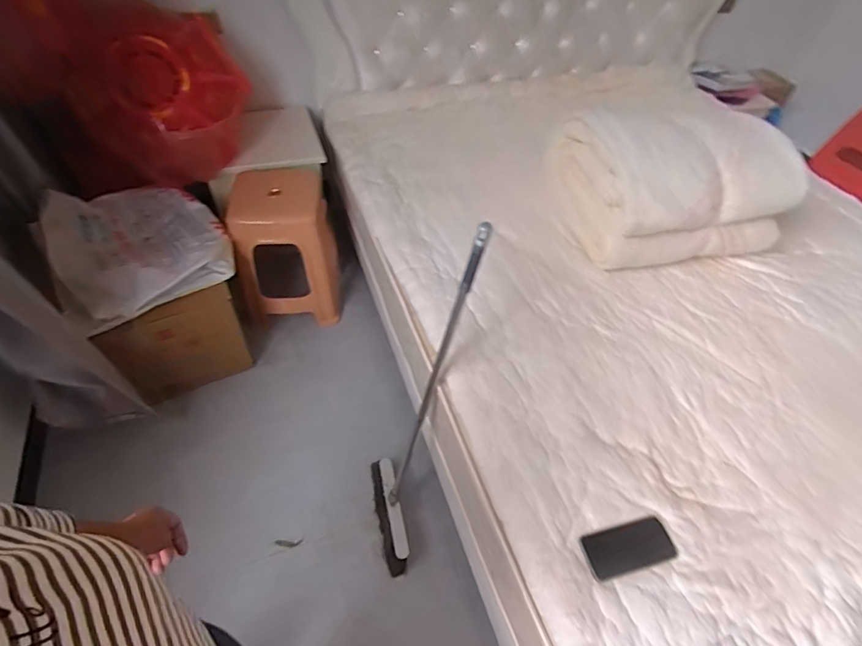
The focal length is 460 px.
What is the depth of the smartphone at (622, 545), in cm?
85.8
